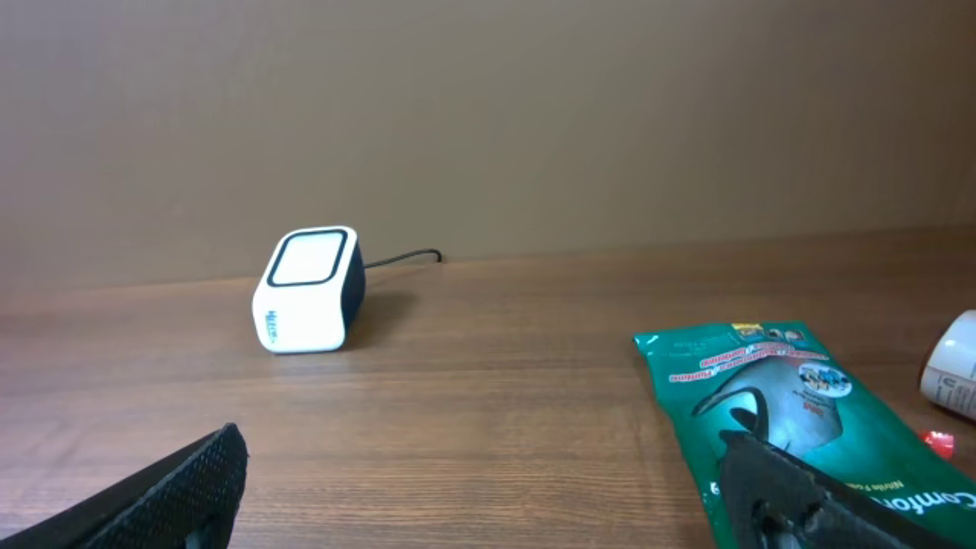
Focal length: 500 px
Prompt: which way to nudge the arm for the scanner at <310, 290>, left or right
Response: left

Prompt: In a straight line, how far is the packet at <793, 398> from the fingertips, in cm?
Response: 30.7 cm

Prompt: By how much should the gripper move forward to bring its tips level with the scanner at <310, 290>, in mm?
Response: 344 mm

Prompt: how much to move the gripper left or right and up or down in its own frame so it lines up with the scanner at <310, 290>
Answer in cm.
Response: 16.6 cm left, 13.8 cm down

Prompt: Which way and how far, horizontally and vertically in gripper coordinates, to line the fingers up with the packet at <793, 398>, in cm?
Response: 20.1 cm right, 13.7 cm down

